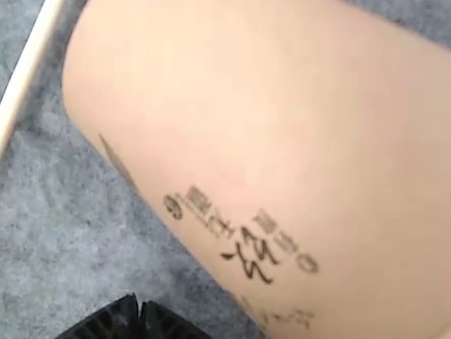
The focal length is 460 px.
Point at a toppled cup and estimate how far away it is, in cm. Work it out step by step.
Position in the image: (266, 154)
Endpoints: (190, 251), (429, 41)
Size in the image = √((429 − 190)² + (251 − 41)²) = 318 px
Real size ≈ 5.7 cm
Depth = focal length × real size ÷ size in the image = 460 × 5.7 ÷ 318 = 8.2 cm
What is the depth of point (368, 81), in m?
0.072
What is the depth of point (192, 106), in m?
0.083
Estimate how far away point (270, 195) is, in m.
0.078
